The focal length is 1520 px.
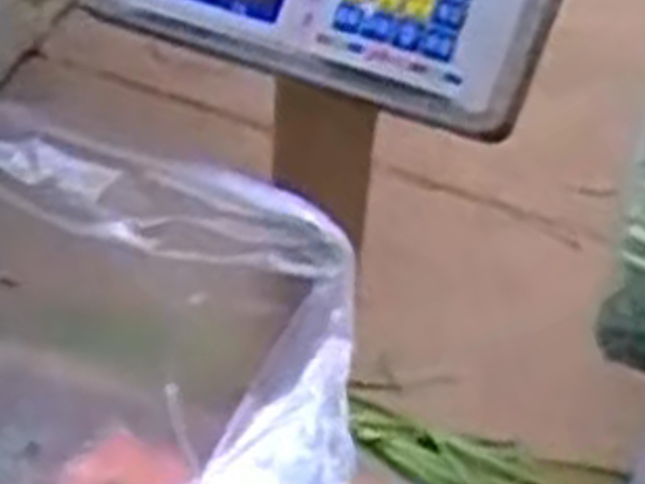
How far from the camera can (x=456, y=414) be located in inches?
47.98

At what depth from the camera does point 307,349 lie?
0.628m

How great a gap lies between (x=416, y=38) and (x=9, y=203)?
20.4 centimetres

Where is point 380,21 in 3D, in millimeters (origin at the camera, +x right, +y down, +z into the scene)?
(28, -105, 716)

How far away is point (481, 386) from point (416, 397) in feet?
0.172

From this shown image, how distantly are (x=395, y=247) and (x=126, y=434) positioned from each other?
753 mm

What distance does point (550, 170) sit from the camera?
1.491m

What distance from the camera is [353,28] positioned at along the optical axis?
726mm

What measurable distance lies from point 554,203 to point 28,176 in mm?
933

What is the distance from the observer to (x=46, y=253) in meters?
0.686

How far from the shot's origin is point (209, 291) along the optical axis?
66.5 centimetres

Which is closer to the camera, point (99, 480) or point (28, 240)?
point (28, 240)

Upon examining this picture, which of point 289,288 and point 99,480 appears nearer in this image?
point 289,288

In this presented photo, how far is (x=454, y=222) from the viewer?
4.848ft

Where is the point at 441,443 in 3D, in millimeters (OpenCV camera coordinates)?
(89, 149, 1134)

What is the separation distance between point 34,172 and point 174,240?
0.218 ft

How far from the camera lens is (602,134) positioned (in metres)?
1.504

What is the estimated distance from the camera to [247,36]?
0.753 metres

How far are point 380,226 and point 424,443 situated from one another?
0.370 meters

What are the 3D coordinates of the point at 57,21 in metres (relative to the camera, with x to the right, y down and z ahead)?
(-0.269, -0.224, 1.543)
